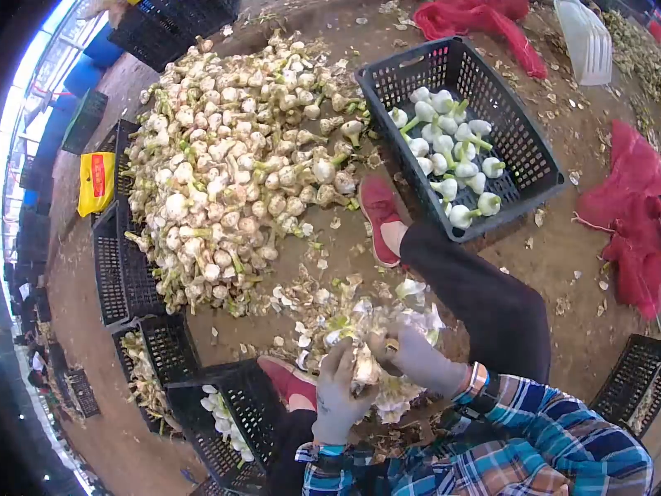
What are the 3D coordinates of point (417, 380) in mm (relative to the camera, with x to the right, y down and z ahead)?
(116, 181, 298)

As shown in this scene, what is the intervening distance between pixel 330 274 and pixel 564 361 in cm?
78.9

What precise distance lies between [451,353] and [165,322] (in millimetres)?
972

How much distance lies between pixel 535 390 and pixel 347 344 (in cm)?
29.1

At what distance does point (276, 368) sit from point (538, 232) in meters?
0.852

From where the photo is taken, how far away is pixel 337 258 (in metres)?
0.693

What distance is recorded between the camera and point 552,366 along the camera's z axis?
1.578 feet

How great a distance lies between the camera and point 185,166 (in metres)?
0.546

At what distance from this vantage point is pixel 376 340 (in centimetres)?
31.3

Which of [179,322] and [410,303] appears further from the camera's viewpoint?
[179,322]

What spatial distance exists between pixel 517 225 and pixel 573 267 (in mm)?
257

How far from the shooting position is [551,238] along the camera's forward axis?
532 mm

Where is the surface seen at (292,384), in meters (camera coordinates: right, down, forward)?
(-0.118, 0.385, 0.646)

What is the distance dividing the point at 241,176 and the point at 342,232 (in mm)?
310

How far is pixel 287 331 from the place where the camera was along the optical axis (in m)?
0.736

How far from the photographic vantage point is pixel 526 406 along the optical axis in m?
0.220

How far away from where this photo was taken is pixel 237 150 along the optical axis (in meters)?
0.611

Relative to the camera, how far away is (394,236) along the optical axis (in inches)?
21.75

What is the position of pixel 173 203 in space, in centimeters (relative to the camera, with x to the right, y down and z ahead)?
(-38.1, -10.7, 52.1)
